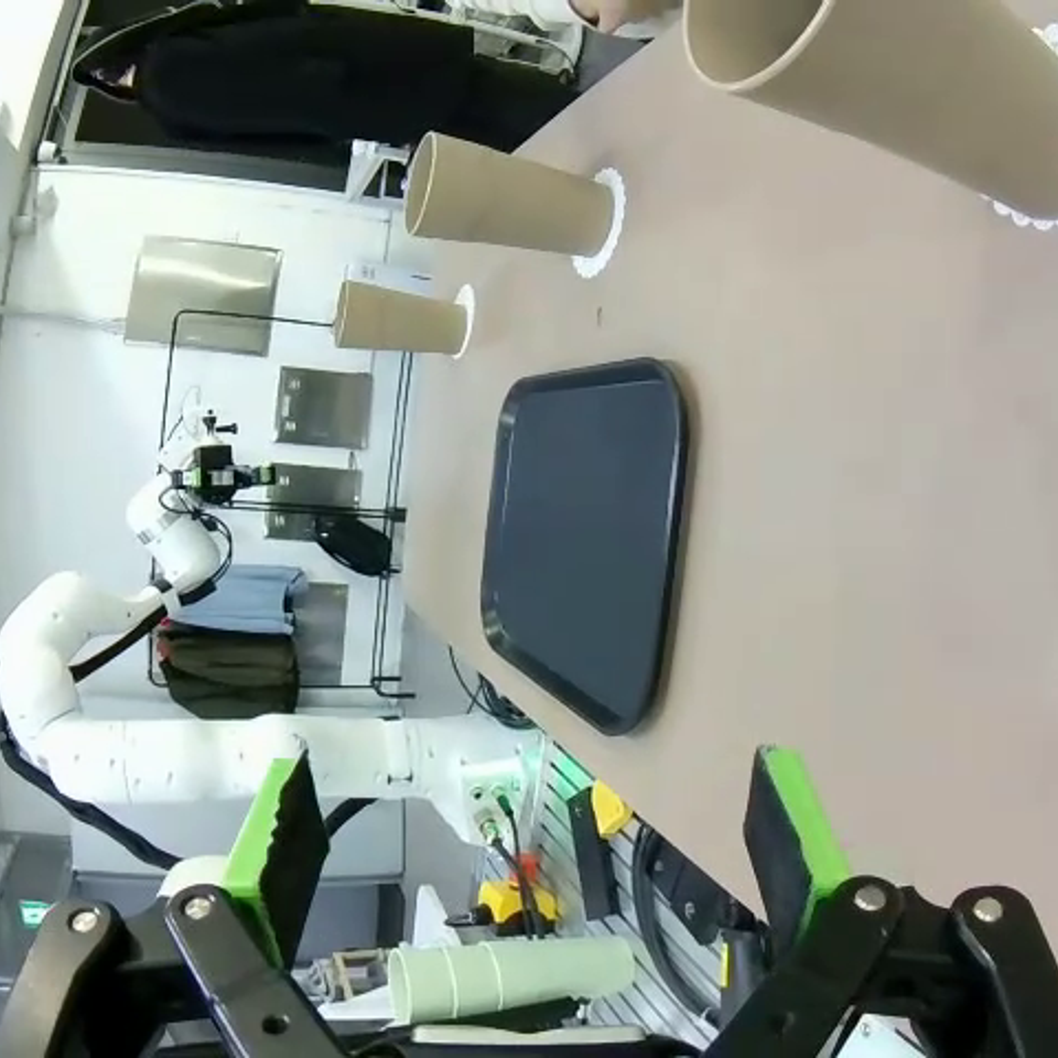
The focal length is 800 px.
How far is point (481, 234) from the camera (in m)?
0.595
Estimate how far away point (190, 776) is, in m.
0.916
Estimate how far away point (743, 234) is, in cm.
44.9
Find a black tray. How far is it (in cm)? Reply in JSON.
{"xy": [589, 457], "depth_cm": 62.9}
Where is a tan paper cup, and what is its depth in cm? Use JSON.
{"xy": [946, 82], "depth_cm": 18.3}
